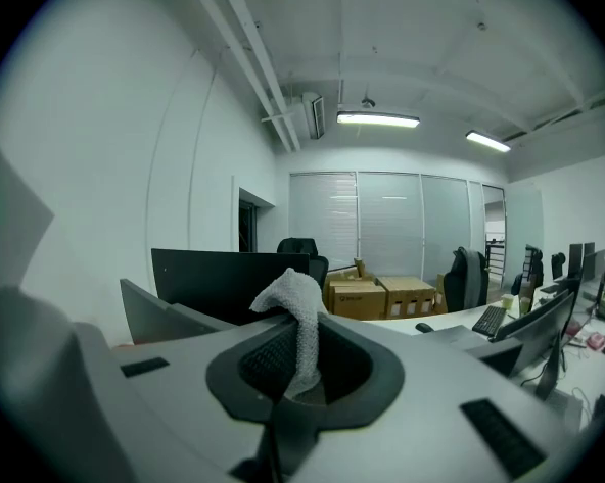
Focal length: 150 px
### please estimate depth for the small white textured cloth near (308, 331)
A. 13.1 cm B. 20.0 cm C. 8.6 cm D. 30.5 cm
C

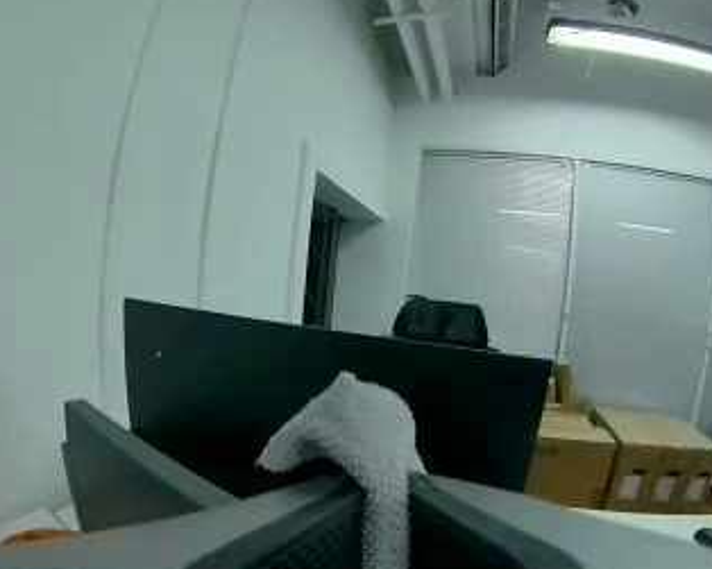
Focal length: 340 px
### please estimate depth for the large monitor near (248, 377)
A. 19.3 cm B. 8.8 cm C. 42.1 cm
C

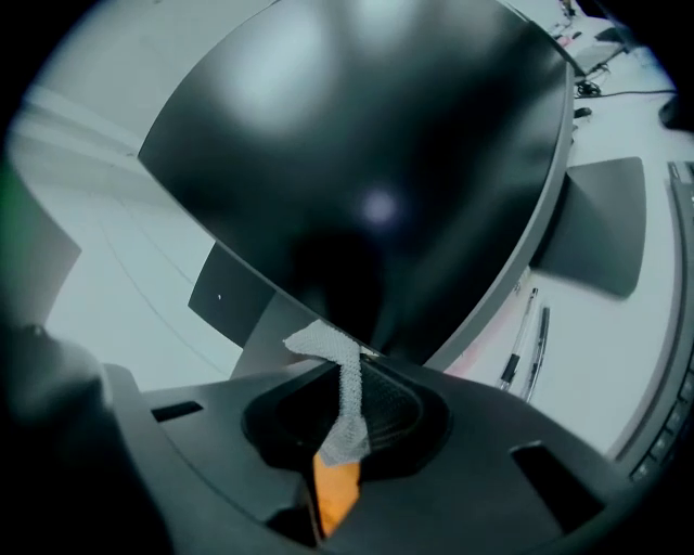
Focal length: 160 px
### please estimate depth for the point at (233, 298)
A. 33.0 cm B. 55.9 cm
A

